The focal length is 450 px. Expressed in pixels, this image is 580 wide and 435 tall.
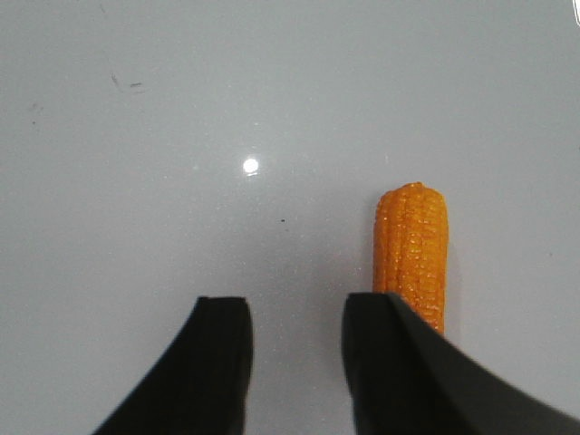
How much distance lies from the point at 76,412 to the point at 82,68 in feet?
0.931

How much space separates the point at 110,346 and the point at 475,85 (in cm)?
32.3

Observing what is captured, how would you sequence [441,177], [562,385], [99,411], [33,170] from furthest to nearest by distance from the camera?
1. [33,170]
2. [441,177]
3. [99,411]
4. [562,385]

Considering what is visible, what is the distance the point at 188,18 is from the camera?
1.351ft

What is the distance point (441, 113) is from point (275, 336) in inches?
8.02

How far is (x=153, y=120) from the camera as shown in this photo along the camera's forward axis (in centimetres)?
36.8

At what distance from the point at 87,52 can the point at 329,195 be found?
0.870 ft

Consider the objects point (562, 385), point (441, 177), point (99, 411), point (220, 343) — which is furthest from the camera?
point (441, 177)

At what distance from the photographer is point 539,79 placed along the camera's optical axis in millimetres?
340

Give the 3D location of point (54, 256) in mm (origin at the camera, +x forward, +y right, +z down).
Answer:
(327, -169, 36)

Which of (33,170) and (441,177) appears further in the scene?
(33,170)

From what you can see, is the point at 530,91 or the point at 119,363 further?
the point at 530,91

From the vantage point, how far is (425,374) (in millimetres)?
83

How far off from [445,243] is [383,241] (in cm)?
3.6

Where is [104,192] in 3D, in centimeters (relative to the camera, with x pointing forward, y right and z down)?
(34.4, -14.0, -1.1)

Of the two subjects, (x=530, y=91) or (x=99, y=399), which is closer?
(x=99, y=399)

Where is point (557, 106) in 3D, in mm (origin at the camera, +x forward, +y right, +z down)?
(329, 198, -74)

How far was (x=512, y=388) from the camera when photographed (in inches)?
3.01

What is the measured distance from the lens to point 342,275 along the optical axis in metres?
0.297

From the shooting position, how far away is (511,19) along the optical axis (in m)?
0.367

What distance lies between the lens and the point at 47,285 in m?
0.319

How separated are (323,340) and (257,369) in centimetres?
4.5

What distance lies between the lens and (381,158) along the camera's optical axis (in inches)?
12.95
